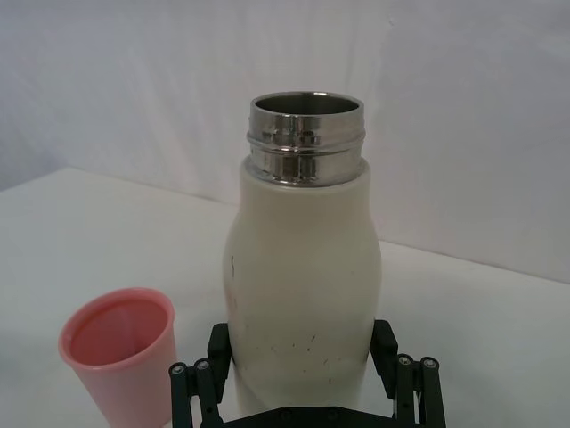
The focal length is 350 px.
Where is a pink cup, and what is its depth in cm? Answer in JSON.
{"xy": [118, 341], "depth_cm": 25.3}
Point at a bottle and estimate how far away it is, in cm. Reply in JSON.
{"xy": [301, 254], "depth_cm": 11.8}
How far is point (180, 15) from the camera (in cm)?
41.5
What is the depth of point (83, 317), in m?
0.229
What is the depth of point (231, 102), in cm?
44.3
